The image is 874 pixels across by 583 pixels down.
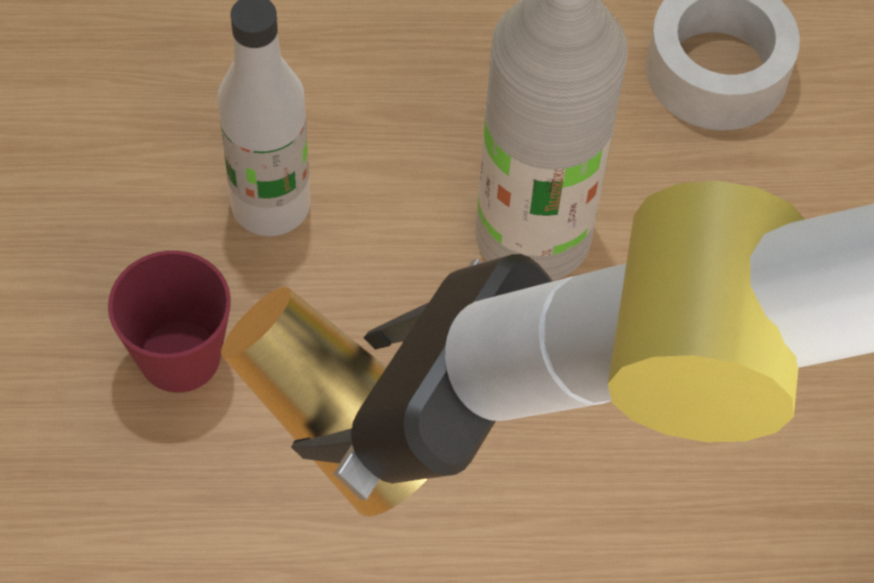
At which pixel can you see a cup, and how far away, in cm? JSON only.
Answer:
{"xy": [172, 318], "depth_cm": 137.3}

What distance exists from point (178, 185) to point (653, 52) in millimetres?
378

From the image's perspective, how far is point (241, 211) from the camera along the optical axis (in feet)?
4.60

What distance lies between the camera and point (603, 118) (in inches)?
48.77

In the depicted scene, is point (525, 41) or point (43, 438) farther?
point (43, 438)

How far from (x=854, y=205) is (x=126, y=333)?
0.56 m

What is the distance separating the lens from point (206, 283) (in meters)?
1.33

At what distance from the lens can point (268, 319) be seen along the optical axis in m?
0.93

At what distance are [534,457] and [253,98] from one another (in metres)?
0.32

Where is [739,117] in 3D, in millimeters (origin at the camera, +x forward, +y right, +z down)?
(1464, 233, -134)

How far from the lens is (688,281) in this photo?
710 mm

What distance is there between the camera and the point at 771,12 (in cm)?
147.3

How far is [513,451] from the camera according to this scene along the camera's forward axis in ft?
4.39

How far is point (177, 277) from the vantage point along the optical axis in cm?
133.7

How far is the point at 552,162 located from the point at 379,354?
208 millimetres

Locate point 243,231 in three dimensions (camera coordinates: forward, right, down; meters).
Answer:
(1.419, -0.145, -0.045)

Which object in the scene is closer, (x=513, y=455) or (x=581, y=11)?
(x=581, y=11)

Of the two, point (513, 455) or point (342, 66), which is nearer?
point (513, 455)
